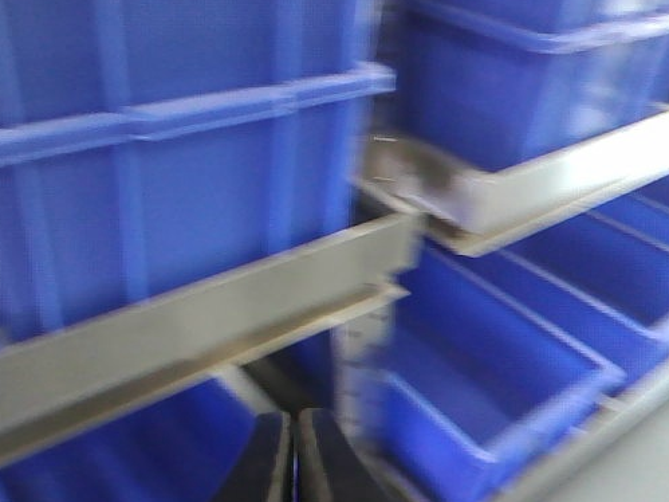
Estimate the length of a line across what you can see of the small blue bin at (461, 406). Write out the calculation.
Real size ≈ 36.0 cm
Edges: (414, 479), (524, 311)
Apparent size = √((524 − 414)² + (479 − 311)²) = 201 px
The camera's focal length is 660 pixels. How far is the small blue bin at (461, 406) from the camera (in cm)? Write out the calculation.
Distance from the camera = focal length × real size ÷ apparent size = 660 × 36.0 ÷ 201 = 118.2 cm
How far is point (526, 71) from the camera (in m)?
0.738
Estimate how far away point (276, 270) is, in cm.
60.3
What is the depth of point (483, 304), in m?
1.234
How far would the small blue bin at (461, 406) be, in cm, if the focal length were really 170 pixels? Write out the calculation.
Distance from the camera = focal length × real size ÷ apparent size = 170 × 36.0 ÷ 201 = 30.4 cm
